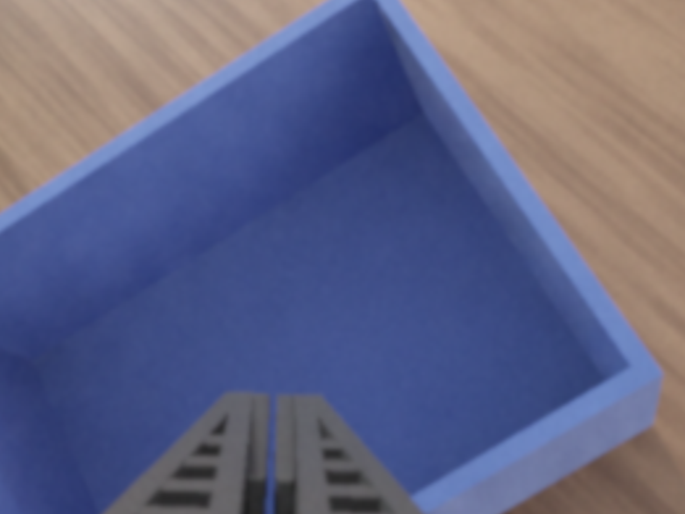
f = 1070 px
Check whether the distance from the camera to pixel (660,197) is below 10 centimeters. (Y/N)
N

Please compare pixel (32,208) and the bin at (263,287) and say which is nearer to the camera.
pixel (32,208)

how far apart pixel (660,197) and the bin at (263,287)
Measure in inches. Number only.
3.2

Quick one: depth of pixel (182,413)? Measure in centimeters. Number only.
22.4

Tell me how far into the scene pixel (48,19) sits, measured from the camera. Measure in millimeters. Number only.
263

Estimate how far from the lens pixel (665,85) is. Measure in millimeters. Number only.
221

